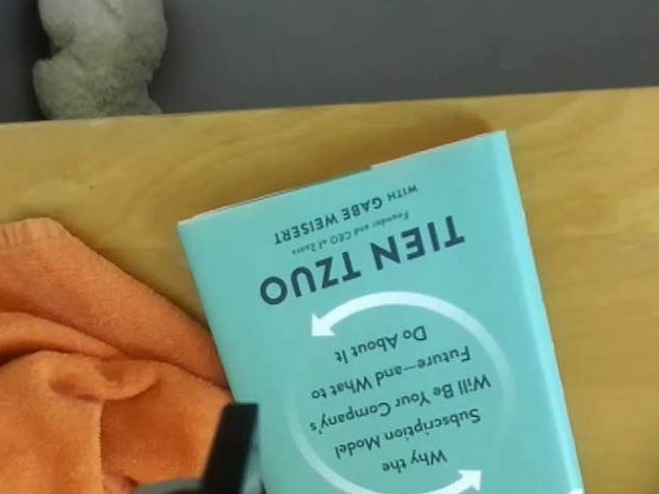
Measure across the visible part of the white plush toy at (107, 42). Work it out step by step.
Real size ≈ 8.0 cm
Edge pixels: (51, 43), (164, 42)
Size in the image = √((164 - 51)² + (43 - 42)²) = 113 px
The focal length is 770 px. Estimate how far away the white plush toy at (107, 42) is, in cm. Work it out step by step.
Distance = focal length · real size / size in the image = 770 · 8.0 / 113 = 54.5 cm
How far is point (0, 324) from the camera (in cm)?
39.4
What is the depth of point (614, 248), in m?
0.37
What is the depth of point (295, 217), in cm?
36.7
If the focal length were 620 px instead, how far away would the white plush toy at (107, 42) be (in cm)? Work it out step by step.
Distance = focal length · real size / size in the image = 620 · 8.0 / 113 = 43.9 cm
